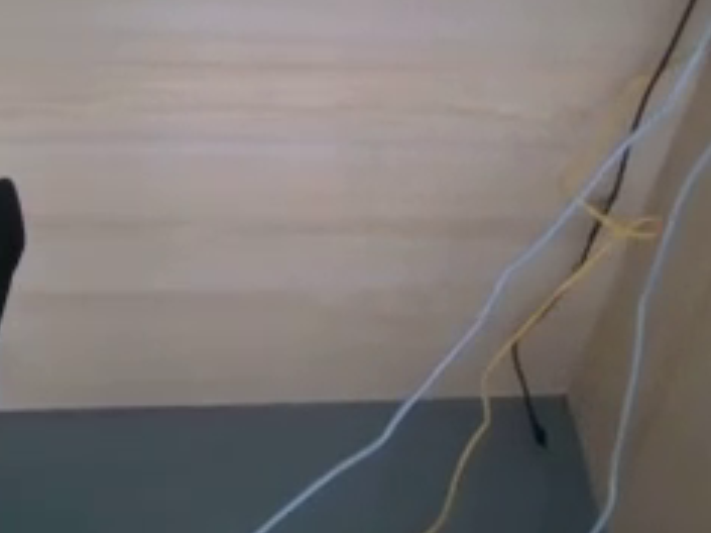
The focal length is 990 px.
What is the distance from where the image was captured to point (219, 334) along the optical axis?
1.12 m

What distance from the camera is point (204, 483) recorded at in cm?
115.4

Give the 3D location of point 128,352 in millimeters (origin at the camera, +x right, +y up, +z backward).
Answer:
(-252, -98, -1127)

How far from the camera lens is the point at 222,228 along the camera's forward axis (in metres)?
1.00

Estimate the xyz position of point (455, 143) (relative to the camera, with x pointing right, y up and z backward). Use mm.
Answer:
(95, 114, -959)

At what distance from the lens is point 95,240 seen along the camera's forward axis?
991 mm

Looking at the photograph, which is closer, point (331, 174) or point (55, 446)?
point (331, 174)

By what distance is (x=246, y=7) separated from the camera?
821mm

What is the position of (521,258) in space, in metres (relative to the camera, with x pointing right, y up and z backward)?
(0.176, 0.006, -1.078)

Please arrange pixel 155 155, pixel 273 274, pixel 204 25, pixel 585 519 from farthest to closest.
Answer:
pixel 585 519 → pixel 273 274 → pixel 155 155 → pixel 204 25

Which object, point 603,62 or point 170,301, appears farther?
point 170,301

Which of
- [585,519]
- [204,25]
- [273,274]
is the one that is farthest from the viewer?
[585,519]

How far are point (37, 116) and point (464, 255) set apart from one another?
1.487 feet

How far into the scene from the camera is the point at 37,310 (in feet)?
3.47

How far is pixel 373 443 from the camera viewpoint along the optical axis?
1196 millimetres

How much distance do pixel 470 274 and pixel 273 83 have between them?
0.33 meters

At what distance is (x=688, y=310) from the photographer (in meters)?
0.96

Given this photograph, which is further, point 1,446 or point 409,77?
point 1,446

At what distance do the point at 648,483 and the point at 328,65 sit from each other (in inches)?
21.15

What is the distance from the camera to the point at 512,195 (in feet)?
3.32

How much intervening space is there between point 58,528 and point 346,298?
403 millimetres

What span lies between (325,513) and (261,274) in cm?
28.9

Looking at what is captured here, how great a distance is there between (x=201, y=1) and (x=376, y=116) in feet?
0.65
